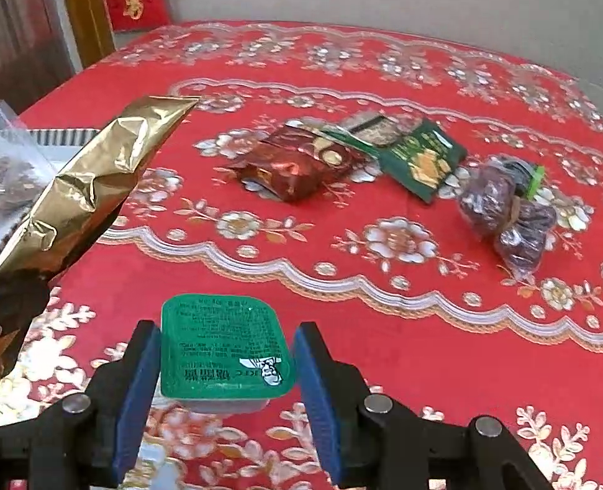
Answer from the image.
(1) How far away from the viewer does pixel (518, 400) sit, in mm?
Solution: Roughly 175 mm from the viewpoint.
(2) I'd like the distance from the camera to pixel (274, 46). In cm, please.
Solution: 52.0 cm, roughly.
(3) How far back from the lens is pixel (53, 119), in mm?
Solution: Approximately 380 mm.
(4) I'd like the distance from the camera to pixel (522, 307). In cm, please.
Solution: It's about 21.7 cm away.
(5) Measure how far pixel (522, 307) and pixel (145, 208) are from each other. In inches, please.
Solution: About 10.8 in apart.
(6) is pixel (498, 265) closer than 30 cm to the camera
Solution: yes
